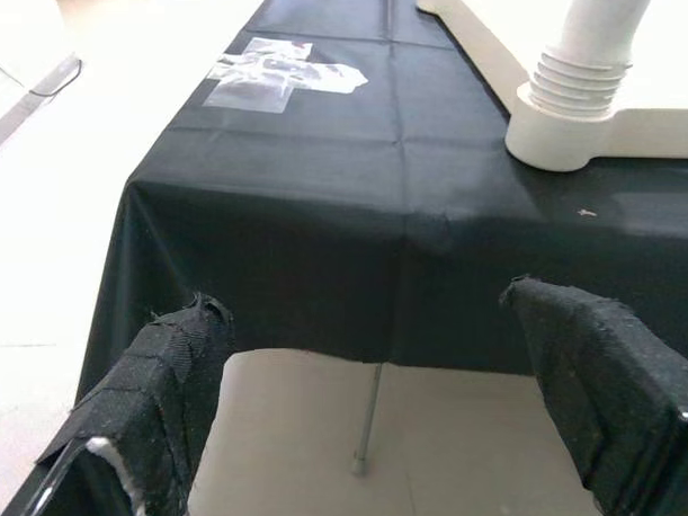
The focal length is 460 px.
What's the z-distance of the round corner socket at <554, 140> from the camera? The camera is 25.3cm from the round corner socket at <554, 140>.
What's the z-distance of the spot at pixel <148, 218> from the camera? The camera is 24.3cm from the spot at pixel <148, 218>.
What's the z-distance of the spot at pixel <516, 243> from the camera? The camera is 24.1cm from the spot at pixel <516, 243>.
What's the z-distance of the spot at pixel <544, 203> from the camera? The camera is 24.5cm from the spot at pixel <544, 203>.
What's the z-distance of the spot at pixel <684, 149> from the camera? The camera is 28.8cm from the spot at pixel <684, 149>.
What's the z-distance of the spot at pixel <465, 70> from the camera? The camera is 38.4cm from the spot at pixel <465, 70>.
